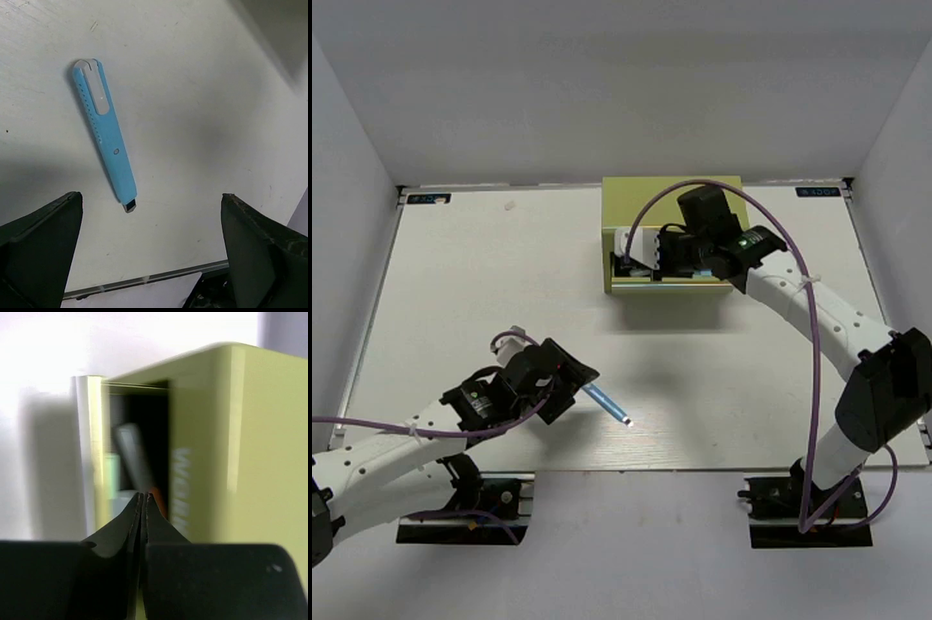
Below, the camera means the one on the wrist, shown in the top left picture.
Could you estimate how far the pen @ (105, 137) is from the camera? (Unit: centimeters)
Roughly 20 cm from the viewpoint.
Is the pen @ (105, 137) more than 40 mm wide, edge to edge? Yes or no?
no
